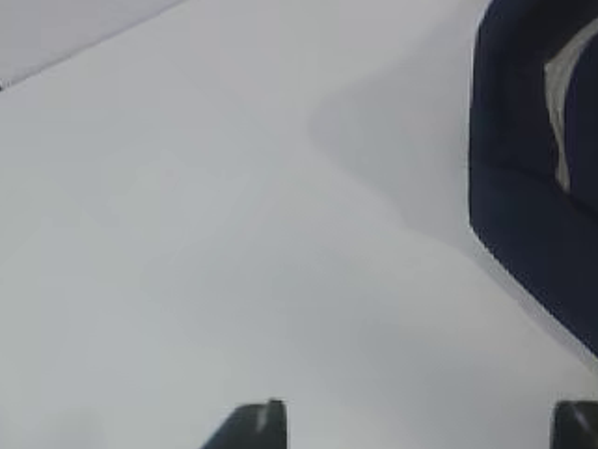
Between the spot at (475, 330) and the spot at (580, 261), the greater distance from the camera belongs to the spot at (475, 330).
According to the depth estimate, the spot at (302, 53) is 26 inches from the camera.
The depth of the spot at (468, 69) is 24 inches.
